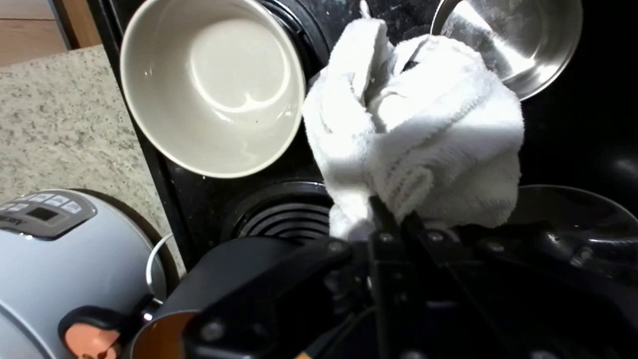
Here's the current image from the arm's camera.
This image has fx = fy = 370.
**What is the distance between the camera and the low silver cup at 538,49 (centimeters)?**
About 31.9cm.

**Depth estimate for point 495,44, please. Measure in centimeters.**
About 32.6cm.

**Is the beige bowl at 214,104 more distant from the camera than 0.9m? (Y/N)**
N.

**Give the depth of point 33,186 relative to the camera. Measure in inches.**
About 21.4in.

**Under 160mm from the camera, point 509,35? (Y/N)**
N.

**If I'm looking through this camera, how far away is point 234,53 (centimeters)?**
About 35.1cm.

